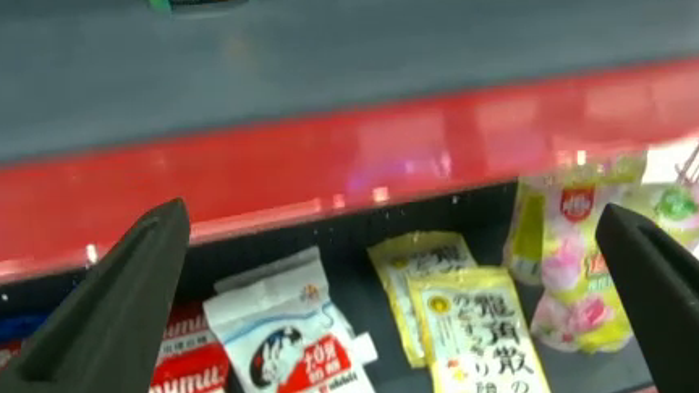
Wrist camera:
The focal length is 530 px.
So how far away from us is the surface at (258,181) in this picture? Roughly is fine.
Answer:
22 cm.
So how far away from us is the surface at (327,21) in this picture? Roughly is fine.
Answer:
29 cm.
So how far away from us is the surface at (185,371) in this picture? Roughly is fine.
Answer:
54 cm.
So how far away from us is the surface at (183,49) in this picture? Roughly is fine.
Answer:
27 cm.
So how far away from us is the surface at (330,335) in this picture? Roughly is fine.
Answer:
57 cm.
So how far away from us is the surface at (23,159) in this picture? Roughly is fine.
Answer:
20 cm.
